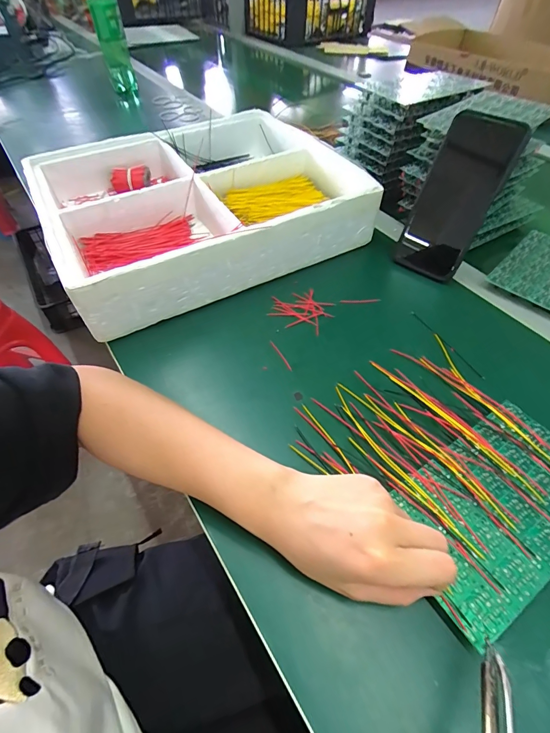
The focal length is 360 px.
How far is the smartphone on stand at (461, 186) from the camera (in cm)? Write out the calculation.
Endpoints: (498, 117), (420, 274)
True span ≈ 20.0 cm
Apparent span = √((498 - 420)² + (274 - 117)²) = 175 px
Depth = focal length · true span / apparent span = 360 · 20.0 / 175 = 41.1 cm
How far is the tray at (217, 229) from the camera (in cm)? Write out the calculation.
Endpoints: (63, 288), (369, 174)
True span ≈ 44.4 cm
Apparent span = √((369 - 63)² + (288 - 174)²) = 327 px
Depth = focal length · true span / apparent span = 360 · 44.4 / 327 = 48.9 cm
